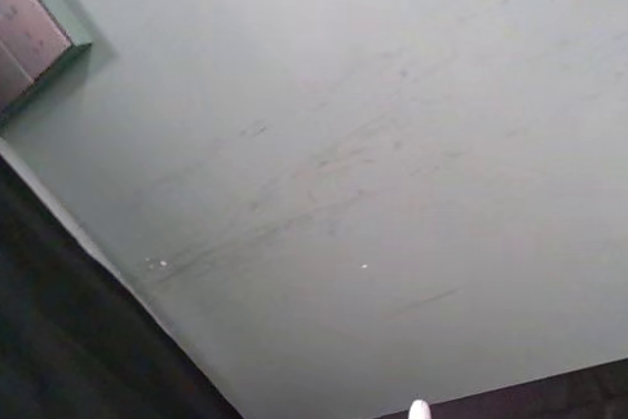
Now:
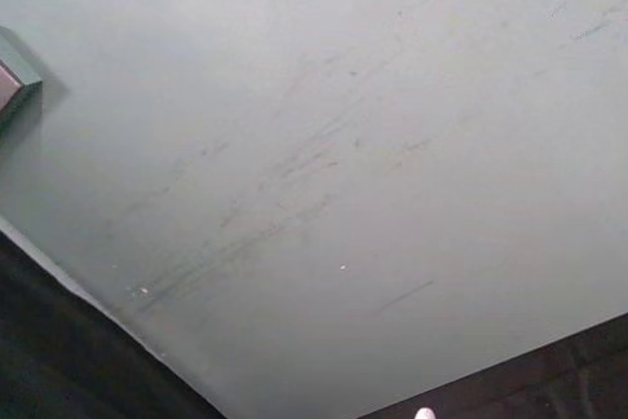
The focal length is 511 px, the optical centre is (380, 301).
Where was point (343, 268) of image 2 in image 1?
[365, 267]
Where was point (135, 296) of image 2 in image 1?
[153, 268]
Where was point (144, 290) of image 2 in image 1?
[163, 263]
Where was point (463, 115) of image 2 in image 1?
[508, 130]
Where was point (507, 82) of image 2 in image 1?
[557, 102]
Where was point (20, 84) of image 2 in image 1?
[70, 43]
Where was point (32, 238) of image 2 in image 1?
[59, 197]
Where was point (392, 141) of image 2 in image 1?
[433, 146]
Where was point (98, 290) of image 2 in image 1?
[117, 257]
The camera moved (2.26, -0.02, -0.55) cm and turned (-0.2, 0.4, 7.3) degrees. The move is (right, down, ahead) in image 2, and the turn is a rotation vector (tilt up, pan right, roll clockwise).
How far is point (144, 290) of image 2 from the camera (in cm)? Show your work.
In image 1: (163, 263)
Lens distortion: small
With the camera's turn undone = (163, 263) rotated by (0.2, -0.4, -7.3) degrees = (156, 289)
Shift in x = 156 - 144 = 12 px
Pixels from centre = 156 - 380 = -224 px
Depth = (focal length * move right - pixels from centre * move ahead) / shift = (511 * 2.26 - (-224) * (-0.55)) / 12 = (1154.86 - 123.2) / 12 = 1031.66 / 12 = 86.0 cm
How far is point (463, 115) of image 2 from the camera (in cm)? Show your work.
In image 1: (508, 130)
Lens distortion: small
With the camera's turn undone = (508, 130) rotated by (0.2, -0.4, -7.3) degrees = (482, 114)
Shift in x = 482 - 463 = 19 px
Pixels from centre = 482 - 380 = 102 px
Depth = (focal length * move right - pixels from centre * move ahead) / shift = (511 * 2.26 - 102 * (-0.55)) / 19 = (1154.86 - (-56.1)) / 19 = 1210.96 / 19 = 63.7 cm
